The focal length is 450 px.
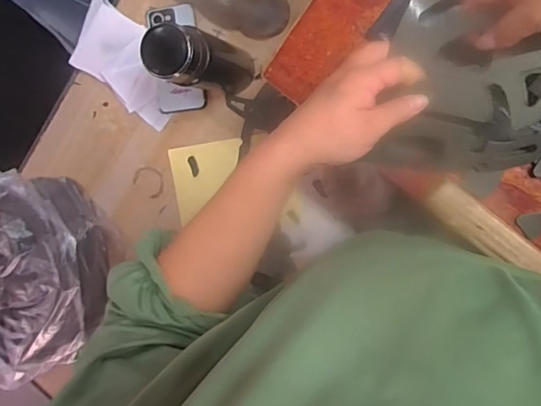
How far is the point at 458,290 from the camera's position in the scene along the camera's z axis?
11.30 inches

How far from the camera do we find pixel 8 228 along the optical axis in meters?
0.726

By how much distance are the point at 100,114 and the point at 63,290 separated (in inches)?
11.63

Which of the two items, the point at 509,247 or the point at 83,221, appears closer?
the point at 509,247

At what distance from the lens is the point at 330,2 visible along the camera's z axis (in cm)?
41.0

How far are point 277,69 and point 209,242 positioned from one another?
0.597ft

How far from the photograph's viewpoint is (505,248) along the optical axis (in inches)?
15.24

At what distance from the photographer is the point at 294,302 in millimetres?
306

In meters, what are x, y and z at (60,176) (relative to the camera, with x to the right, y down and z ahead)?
(-0.370, -0.050, 0.821)

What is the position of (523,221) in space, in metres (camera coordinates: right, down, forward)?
(0.226, 0.016, 0.397)

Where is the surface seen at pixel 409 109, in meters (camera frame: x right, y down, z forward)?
(0.109, -0.073, 0.343)

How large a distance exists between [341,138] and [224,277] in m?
0.150

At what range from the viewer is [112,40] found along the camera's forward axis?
0.731 m

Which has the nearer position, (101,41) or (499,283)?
(499,283)

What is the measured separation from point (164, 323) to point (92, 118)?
547mm

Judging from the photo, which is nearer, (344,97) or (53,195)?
(344,97)

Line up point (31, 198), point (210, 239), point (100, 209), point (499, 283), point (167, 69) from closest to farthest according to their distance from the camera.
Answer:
point (499, 283) → point (210, 239) → point (167, 69) → point (31, 198) → point (100, 209)

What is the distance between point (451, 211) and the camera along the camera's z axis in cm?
39.6

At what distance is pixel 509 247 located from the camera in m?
0.387

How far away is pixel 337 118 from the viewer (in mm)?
334

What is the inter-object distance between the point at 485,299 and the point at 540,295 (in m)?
0.031

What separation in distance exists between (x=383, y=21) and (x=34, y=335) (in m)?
0.721

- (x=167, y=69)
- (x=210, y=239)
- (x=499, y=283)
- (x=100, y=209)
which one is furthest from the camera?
(x=100, y=209)
